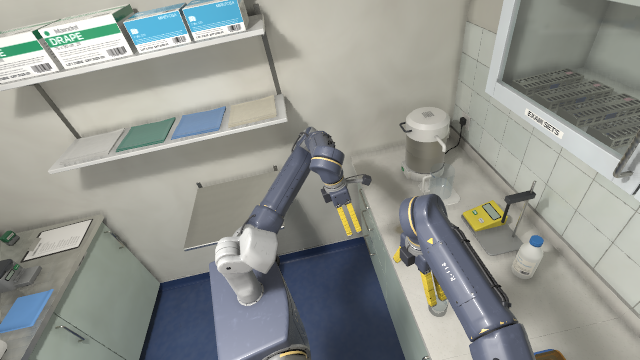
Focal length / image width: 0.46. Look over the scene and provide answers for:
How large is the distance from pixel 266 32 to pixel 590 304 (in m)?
1.663

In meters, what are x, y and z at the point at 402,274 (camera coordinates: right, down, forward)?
(0.341, 0.390, 1.258)

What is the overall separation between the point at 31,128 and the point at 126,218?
0.699 meters

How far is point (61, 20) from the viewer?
1.151 meters

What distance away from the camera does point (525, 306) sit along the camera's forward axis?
1.089 meters

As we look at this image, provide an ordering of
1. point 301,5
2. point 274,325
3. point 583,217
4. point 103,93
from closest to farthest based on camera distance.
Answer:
point 274,325, point 583,217, point 301,5, point 103,93

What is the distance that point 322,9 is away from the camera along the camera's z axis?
4.525 feet

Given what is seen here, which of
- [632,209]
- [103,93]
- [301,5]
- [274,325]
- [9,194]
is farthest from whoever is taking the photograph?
[9,194]

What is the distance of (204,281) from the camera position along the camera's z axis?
2.464 metres

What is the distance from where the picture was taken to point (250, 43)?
1422 millimetres

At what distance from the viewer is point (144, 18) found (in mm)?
1082

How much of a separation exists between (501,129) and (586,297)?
0.745m

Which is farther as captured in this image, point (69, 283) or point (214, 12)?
point (69, 283)

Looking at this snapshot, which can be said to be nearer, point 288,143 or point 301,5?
point 301,5

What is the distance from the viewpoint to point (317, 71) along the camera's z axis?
1553mm

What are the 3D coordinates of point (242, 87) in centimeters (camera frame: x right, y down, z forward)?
(-39.3, -46.9, 154.5)

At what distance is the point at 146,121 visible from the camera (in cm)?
157.9

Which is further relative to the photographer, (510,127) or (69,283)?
(69,283)

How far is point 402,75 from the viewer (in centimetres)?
163.8

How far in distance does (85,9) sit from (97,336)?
1643 mm

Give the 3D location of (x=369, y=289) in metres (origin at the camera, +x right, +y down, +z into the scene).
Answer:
(0.356, 0.787, 2.191)

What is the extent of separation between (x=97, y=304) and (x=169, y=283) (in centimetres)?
71.8

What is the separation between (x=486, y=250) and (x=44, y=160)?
87.68 inches
